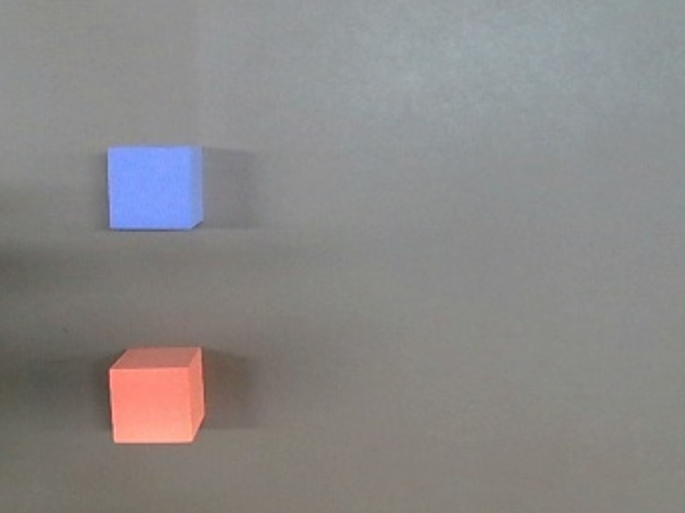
In this image, is the orange block narrower than 3 cm? Write 1 for yes and 0 for no.
Answer:
0
i need the depth for the orange block
Answer:
~58.9 cm
